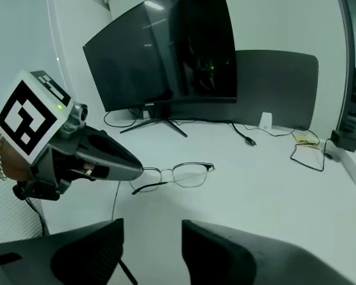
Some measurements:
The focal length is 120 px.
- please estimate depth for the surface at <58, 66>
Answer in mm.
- 500 millimetres
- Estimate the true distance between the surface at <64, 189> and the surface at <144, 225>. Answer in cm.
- 13.1 centimetres
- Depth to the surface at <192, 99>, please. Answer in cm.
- 41.8 centimetres
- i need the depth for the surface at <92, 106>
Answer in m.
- 0.727 metres
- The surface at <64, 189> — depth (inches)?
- 4.6 inches
